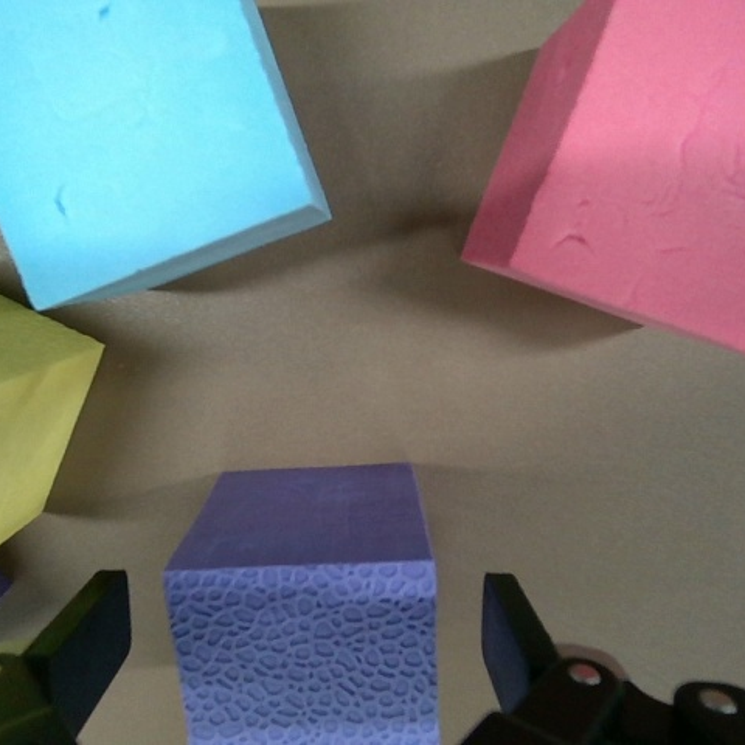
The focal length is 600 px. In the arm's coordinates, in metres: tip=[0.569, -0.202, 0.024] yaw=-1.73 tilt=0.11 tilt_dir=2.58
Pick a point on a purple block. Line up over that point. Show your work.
Purple block: pixel (301, 573)
Spot straight below the gripper: (305, 606)
Gap right in the image ≈ 0.004 m
Gap up in the image ≈ 0.026 m
Image right, in the arm's axes = (cos(yaw), sin(yaw)) = (cos(-1.73), sin(-1.73)) = (-0.159, -0.987)
Image up, in the arm's axes = (-sin(yaw), cos(yaw)) = (0.987, -0.159)
Move = gap right · image right + gap up · image up = 0.004 · (-0.159, -0.987) + 0.026 · (0.987, -0.159) = (0.025, -0.008) m
New position = tip + move = (0.569, -0.202) + (0.025, -0.008) = (0.594, -0.210) m
Length of the move = √(0.025² + (-0.008)²) = 0.026 m
Lined up before the move (within 0.02 m)? 0.026 ≥ 0.02, so no
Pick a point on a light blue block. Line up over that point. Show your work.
Light blue block: pixel (129, 135)
Spot straight below the gripper: (305, 606)
Gap right in the image ≈ -0.026 m
Gap up in the image ≈ 0.116 m
Image right, in the arm's axes = (cos(yaw), sin(yaw)) = (cos(-1.73), sin(-1.73)) = (-0.159, -0.987)
Image up, in the arm's axes = (-sin(yaw), cos(yaw)) = (0.987, -0.159)
Move = gap right · image right + gap up · image up = -0.026 · (-0.159, -0.987) + 0.116 · (0.987, -0.159) = (0.119, 0.007) m
New position = tip + move = (0.569, -0.202) + (0.119, 0.007) = (0.688, -0.195) m
Length of the move = √(0.119² + 0.007²) = 0.119 m
Lined up before the move (within 0.02 m)? 0.119 ≥ 0.02, so no
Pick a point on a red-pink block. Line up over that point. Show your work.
Red-pink block: pixel (660, 193)
Spot straight below the gripper: (305, 606)
Gap right in the image ≈ 0.073 m
Gap up in the image ≈ 0.104 m
Image right, in the arm's axes = (cos(yaw), sin(yaw)) = (cos(-1.73), sin(-1.73)) = (-0.159, -0.987)
Image up, in the arm's axes = (-sin(yaw), cos(yaw)) = (0.987, -0.159)
Move = gap right · image right + gap up · image up = 0.073 · (-0.159, -0.987) + 0.104 · (0.987, -0.159) = (0.091, -0.089) m
New position = tip + move = (0.569, -0.202) + (0.091, -0.089) = (0.660, -0.291) m
Length of the move = √(0.091² + (-0.089)²) = 0.127 m
Lined up before the move (within 0.02 m)? 0.127 ≥ 0.02, so no
